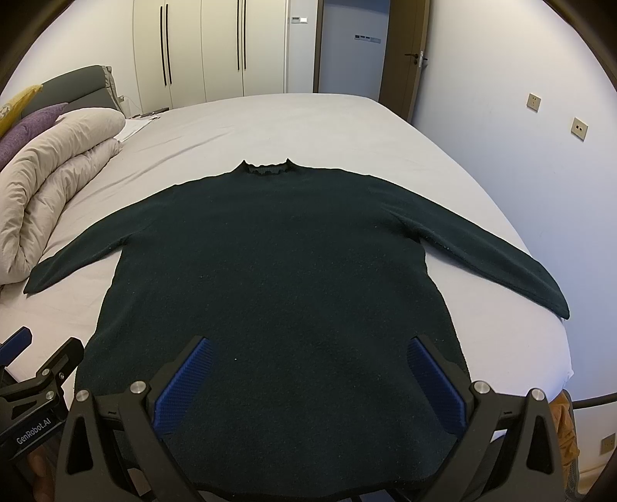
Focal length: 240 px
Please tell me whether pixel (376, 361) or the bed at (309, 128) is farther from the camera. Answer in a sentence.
The bed at (309, 128) is deeper.
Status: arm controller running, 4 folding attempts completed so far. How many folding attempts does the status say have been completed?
4 attempts
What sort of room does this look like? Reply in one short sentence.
It looks like a bedroom with pale walls and tall cabinets.
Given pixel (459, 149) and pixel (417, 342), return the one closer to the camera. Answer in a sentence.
I'd say pixel (417, 342).
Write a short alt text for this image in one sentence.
A dark long-sleeved top lies spread out flat in front of two robot grippers.
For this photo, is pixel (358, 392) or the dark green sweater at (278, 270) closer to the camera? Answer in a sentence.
Pixel (358, 392) is in front.
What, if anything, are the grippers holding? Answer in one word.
Nothing
